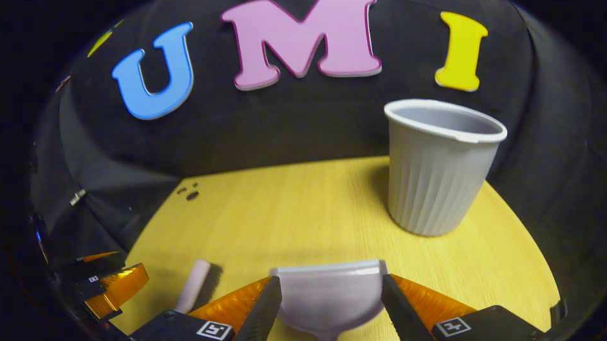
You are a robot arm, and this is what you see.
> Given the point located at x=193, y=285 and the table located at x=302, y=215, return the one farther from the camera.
the table
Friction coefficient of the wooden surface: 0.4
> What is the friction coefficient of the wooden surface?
It is 0.4.
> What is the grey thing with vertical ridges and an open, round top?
It is a cup.
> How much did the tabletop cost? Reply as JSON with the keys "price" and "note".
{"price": null, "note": "The price can't be told from the photo."}
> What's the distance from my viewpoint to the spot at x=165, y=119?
49.5cm
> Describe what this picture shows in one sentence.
A gripper with orange and black fingers holds a pale, rounded object over a yellow wooden table with a ridged grey cup on it, in front of a black backdrop with colourful letters.
